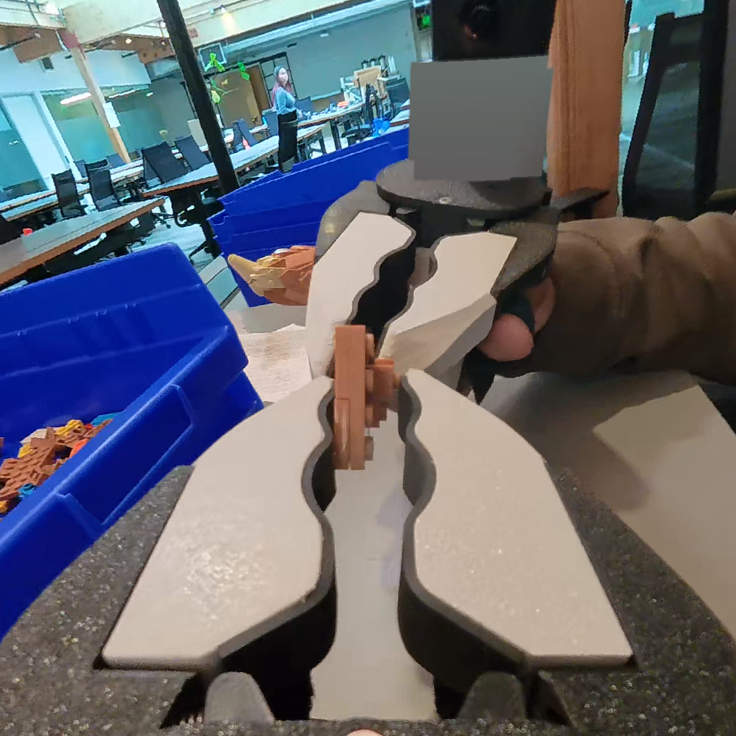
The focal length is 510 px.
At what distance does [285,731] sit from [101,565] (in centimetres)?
4.0

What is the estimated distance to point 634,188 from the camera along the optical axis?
1.518 metres

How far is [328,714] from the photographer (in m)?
0.187

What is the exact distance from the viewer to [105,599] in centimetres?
6.8

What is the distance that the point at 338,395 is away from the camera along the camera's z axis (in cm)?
12.5

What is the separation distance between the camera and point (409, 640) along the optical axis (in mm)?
72

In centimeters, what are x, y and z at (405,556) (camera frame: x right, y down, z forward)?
(0.6, 2.9, 7.5)

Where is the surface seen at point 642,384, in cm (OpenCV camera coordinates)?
(18.0, 1.2, 33.5)

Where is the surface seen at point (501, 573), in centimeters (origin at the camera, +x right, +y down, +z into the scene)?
(1.9, 3.0, 7.1)

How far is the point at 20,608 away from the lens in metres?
0.163

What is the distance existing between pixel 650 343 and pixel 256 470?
307 millimetres

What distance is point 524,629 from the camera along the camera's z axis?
0.063 metres

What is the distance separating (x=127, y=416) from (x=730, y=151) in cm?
81.9

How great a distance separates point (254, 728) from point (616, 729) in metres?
0.039

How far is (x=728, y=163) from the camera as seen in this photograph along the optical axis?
28.06 inches

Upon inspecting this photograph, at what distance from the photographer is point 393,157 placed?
69.1 cm
